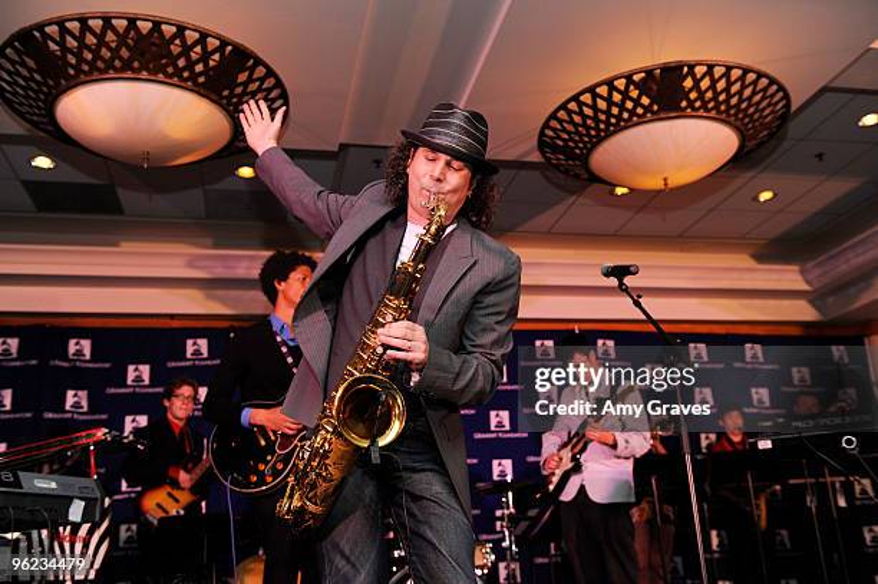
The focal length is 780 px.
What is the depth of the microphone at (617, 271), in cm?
435.5
